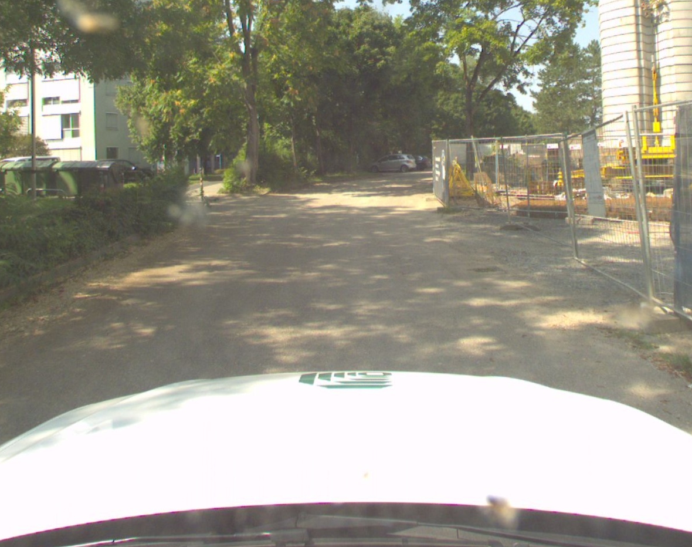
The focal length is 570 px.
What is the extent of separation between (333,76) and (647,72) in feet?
44.6

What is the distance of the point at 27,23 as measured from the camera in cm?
734

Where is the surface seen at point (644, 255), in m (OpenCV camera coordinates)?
(2.86, -0.19, 5.57)

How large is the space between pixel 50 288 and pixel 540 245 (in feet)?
26.1

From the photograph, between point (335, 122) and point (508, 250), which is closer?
point (508, 250)

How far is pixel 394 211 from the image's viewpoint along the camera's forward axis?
1612 centimetres

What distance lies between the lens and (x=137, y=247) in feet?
32.2

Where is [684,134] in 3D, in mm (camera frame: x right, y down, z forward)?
(2802, -1131, 4618)

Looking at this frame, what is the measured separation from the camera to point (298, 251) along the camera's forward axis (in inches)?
384

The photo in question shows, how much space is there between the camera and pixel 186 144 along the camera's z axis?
36.2m

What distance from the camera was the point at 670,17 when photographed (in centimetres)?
1688

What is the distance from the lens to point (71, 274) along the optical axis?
7.53m

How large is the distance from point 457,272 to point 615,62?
1378cm

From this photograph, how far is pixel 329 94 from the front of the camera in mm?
31544

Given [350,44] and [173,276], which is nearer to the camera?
[173,276]

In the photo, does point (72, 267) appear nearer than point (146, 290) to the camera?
No

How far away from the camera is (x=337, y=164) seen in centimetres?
4307

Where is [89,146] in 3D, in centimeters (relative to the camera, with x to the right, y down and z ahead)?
(-2253, -1088, 4840)

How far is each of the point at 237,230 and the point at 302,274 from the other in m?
4.67

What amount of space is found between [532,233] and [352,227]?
3.81 metres

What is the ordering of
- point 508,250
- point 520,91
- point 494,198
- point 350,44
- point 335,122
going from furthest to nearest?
point 335,122 → point 350,44 → point 520,91 → point 494,198 → point 508,250

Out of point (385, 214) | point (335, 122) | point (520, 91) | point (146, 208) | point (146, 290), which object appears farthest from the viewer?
point (335, 122)

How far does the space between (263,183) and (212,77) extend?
477cm
